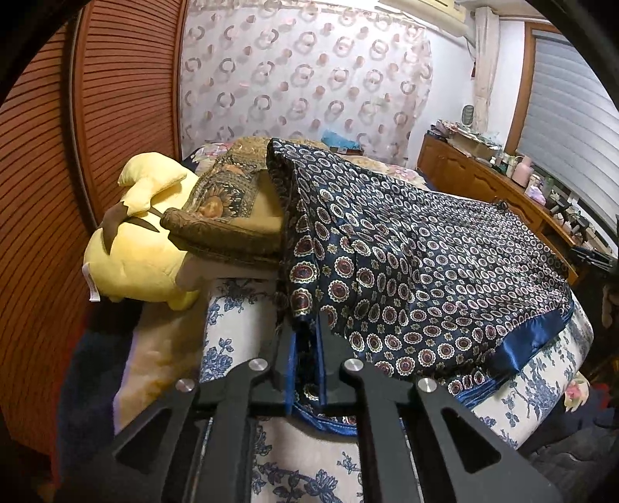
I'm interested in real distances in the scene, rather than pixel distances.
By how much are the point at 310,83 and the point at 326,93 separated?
16.5cm

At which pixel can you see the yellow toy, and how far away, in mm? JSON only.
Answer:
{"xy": [135, 263], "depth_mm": 327}

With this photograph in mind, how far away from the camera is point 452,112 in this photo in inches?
71.68

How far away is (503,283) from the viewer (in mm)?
245

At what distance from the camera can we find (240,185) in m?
0.244

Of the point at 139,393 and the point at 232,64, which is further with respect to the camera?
the point at 232,64

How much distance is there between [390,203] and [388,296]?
7.15 inches

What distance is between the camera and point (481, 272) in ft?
0.847

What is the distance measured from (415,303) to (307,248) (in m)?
0.132

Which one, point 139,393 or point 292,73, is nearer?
point 139,393

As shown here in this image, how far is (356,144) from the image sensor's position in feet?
6.335

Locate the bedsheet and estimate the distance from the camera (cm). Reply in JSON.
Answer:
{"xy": [240, 329], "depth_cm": 17.9}

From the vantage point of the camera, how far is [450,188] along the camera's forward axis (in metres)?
1.723

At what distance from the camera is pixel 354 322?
0.166 metres

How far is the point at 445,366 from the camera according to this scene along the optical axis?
0.510ft

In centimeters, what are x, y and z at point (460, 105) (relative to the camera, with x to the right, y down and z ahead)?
(162.4, -161.4, 174.9)

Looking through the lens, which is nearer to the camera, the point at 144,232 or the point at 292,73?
the point at 144,232

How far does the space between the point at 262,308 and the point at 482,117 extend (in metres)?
2.493

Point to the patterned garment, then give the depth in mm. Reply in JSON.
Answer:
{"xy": [406, 271], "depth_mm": 218}

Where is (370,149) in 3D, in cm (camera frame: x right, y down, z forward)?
(59.7, -102.5, 204.7)
